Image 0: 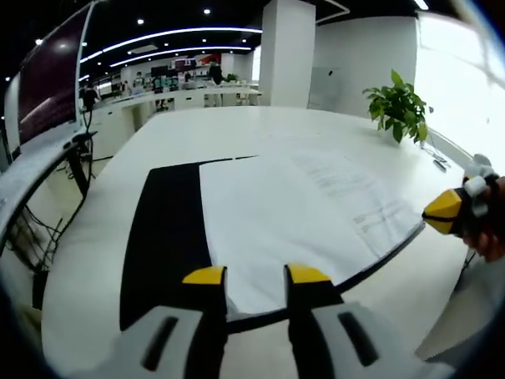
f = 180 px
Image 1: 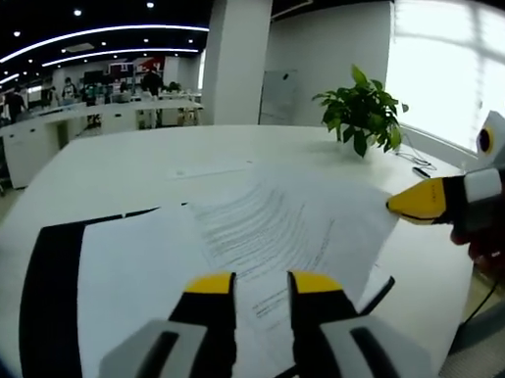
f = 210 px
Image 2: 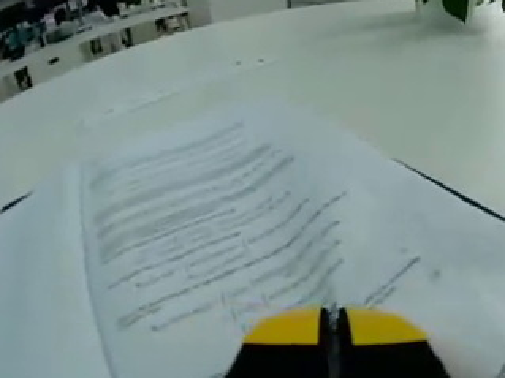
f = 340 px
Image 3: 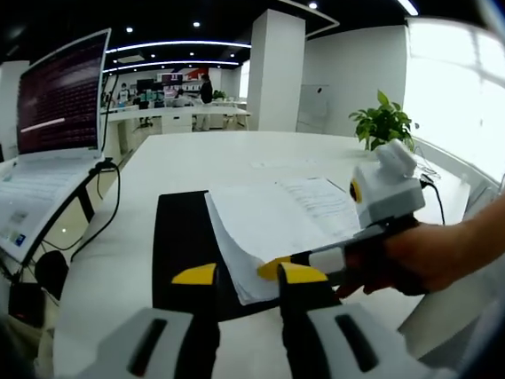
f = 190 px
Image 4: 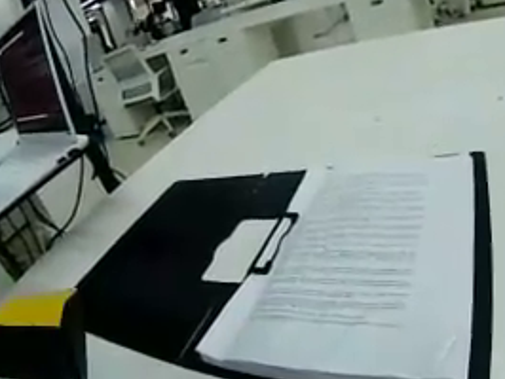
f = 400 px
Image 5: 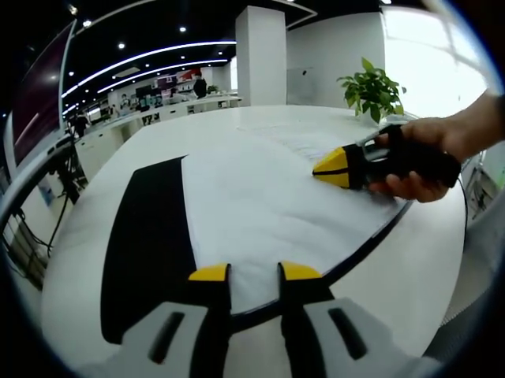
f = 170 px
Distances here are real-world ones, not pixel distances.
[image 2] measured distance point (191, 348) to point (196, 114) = 10.0 inches.
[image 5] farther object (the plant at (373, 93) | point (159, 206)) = The plant at (373, 93).
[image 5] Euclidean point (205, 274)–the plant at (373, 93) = 37.1 inches.
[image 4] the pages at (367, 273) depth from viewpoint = 13.2 inches.
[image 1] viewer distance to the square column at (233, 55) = 93.4 inches.
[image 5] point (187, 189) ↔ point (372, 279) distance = 9.4 inches.
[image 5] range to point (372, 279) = 3.9 inches.
